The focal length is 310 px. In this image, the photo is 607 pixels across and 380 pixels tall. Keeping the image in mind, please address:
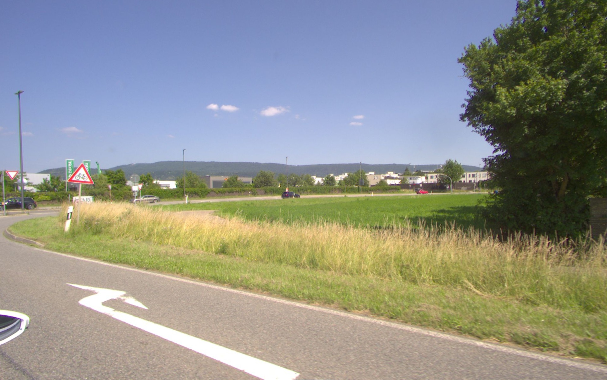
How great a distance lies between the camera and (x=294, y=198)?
64.6 m

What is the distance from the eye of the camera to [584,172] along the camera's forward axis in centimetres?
900

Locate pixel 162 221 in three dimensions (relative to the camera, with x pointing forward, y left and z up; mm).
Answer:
(12919, 5876, -1009)

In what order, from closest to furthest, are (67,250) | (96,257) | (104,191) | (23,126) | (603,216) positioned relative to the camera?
(96,257), (67,250), (603,216), (23,126), (104,191)

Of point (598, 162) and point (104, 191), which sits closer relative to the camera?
point (598, 162)

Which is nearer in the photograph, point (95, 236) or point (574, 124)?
point (574, 124)

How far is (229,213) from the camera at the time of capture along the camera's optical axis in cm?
2561

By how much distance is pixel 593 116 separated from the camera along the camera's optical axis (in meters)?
7.85

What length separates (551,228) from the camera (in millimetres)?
10792

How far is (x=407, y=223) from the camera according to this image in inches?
827

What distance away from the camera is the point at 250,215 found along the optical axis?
21.4 m

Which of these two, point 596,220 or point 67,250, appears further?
point 596,220

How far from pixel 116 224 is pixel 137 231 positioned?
2.50 metres

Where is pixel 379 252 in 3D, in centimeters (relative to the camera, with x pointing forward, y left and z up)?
(772, -187, -135)

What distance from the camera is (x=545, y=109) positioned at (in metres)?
7.77

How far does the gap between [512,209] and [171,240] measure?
11.7 meters

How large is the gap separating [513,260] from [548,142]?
4.67m

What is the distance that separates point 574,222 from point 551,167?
6.30 ft

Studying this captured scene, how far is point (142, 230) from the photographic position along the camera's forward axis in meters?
11.1

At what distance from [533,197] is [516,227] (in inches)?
46.0

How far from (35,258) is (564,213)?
1580 cm

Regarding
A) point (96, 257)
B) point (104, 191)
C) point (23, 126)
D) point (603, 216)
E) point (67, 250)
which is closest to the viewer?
point (96, 257)

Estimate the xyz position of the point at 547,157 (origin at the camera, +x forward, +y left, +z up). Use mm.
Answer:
(9804, -7706, 1165)
